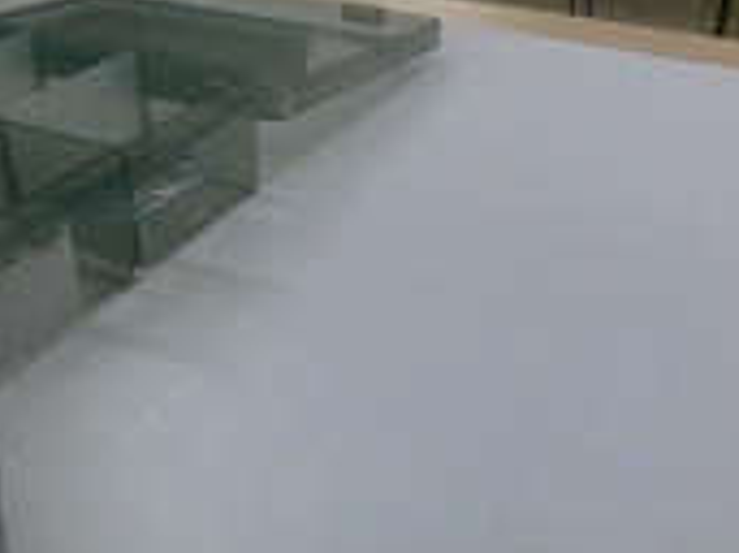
**From the camera, how far is the spot at pixel (32, 546)? Tell me briefly.**
Approximately 19 cm.

**How far does the spot at pixel (339, 416) lie from the point of view of this shot? Answer in a sentence.**
I'd estimate 22 cm.

**Q: distance between the spot at pixel (222, 270) and the spot at pixel (339, 416)? Tell me briefly.**
Close to 8 cm.

**I want the one farther from the camera, the spot at pixel (684, 421) or the spot at pixel (222, 270). Answer in a sentence.**
The spot at pixel (222, 270) is further.

**Which of these is closer to the viewer: the spot at pixel (92, 287) or the spot at pixel (36, 486)? Answer in a sentence.**
The spot at pixel (36, 486) is closer.

**Give me the range from the camera to the spot at pixel (356, 468). Answer in a sentence.**
Its depth is about 20 cm.

**How far is it from the spot at pixel (32, 546) over to the spot at pixel (684, 421)? Tell me briefly.**
Looks like 15 cm.

